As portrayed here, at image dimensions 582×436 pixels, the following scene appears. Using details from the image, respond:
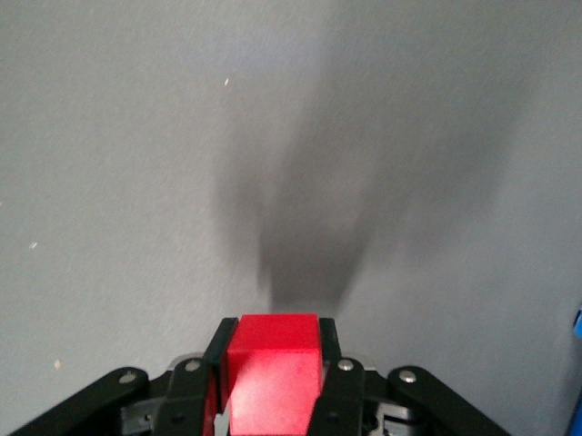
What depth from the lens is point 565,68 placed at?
162 mm

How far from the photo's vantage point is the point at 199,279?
184 millimetres

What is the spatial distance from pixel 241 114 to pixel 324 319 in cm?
10.2

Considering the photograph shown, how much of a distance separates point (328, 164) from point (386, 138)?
3.0cm

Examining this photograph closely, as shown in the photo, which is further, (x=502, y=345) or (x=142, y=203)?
(x=502, y=345)

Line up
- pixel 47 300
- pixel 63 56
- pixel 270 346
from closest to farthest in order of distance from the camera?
pixel 270 346, pixel 63 56, pixel 47 300

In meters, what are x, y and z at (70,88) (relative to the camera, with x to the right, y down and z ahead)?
(-0.103, -0.060, 0.161)

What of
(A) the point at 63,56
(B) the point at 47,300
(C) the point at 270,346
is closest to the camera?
(C) the point at 270,346

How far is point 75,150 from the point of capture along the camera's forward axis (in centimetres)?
16.7

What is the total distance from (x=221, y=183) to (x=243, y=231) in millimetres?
26

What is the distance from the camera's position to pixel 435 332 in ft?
0.634

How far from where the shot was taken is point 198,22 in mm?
155

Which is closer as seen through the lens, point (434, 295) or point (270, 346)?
point (270, 346)

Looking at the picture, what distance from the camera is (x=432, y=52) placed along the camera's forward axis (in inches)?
6.31

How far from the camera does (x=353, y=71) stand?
161mm

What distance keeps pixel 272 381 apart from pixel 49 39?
17.4 centimetres

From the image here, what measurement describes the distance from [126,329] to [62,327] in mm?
35

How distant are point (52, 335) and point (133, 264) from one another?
6.3 centimetres

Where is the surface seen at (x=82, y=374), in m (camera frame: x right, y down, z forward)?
(-0.118, 0.087, 0.195)

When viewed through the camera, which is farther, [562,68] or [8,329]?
[8,329]

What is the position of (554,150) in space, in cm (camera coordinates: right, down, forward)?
(12.8, -3.4, 17.1)

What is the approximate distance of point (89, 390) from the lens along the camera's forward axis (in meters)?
0.104

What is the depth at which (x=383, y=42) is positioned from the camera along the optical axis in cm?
15.9
